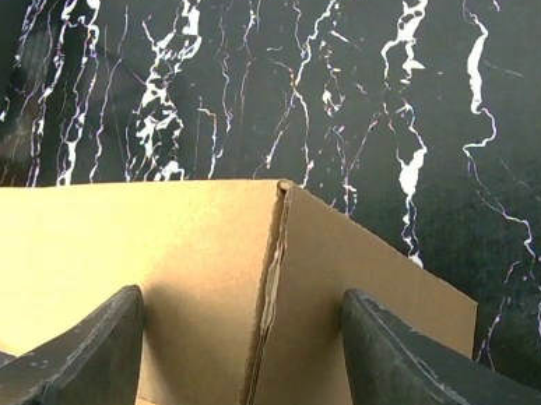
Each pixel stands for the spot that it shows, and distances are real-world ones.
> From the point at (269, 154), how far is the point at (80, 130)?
224mm
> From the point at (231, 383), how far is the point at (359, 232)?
59mm
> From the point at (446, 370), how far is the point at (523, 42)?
265mm
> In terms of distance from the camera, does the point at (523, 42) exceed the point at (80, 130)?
No
